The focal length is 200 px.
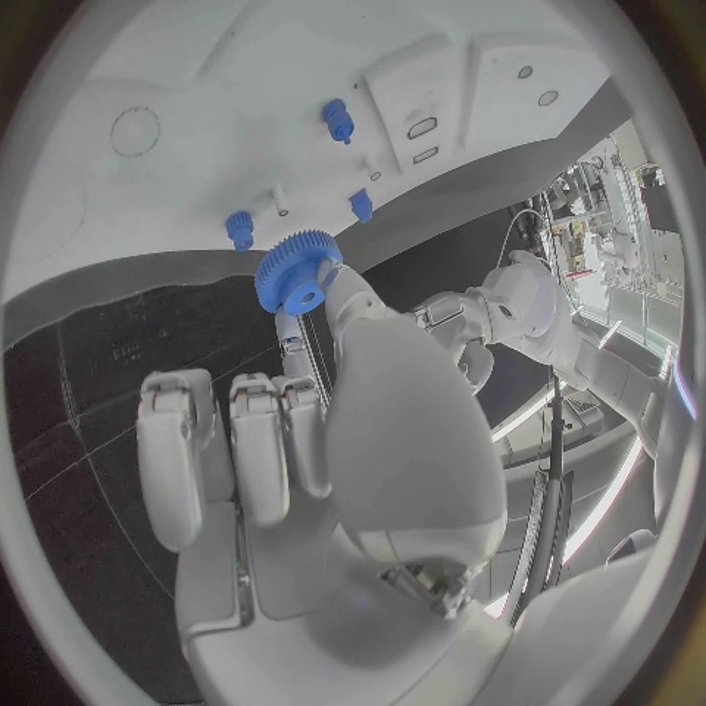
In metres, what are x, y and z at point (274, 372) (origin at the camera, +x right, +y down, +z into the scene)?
(-0.273, 0.061, 0.718)

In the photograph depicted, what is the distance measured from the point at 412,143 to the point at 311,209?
107 millimetres

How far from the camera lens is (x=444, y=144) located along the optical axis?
126 millimetres

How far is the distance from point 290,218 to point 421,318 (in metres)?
0.171

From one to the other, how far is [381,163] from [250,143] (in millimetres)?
114

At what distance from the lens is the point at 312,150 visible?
0.105m

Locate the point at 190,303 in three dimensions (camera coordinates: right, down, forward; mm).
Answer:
(-494, -124, 507)

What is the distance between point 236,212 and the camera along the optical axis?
12.5 centimetres

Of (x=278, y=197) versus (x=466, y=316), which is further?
(x=466, y=316)

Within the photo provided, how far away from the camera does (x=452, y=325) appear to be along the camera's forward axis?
0.723 ft

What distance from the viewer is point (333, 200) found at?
17.7cm

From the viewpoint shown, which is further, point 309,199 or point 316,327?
point 316,327

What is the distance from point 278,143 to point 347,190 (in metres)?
0.097

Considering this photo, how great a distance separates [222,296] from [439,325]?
66.8 cm

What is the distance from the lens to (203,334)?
0.537 meters

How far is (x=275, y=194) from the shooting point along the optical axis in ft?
0.413

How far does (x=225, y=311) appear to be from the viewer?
1.980 feet

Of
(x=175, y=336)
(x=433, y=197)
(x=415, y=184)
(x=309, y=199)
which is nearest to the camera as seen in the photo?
(x=309, y=199)

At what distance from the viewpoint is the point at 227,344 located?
23.47 inches

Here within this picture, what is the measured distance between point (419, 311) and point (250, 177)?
0.203 metres

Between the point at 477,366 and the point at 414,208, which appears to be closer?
the point at 477,366

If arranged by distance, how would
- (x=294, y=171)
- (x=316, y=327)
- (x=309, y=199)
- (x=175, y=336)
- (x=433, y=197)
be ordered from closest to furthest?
(x=294, y=171) → (x=309, y=199) → (x=433, y=197) → (x=175, y=336) → (x=316, y=327)

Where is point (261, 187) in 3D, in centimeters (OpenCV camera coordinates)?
(-6.1, -9.4, 11.5)
